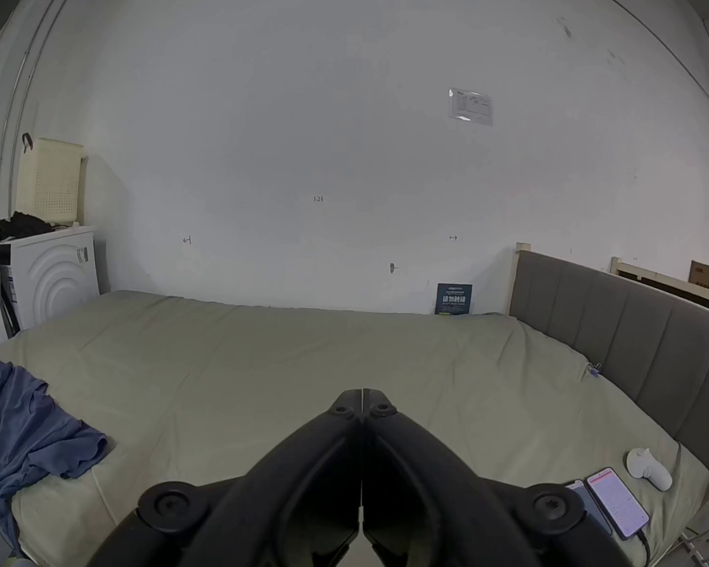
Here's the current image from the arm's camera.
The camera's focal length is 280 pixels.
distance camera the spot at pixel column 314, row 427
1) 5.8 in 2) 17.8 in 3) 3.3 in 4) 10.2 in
3
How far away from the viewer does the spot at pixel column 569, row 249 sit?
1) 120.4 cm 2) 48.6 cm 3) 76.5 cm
1
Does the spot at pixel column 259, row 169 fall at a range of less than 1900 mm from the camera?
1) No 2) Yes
2
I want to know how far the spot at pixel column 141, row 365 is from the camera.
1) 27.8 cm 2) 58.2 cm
2
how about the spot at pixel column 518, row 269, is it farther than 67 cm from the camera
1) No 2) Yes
2
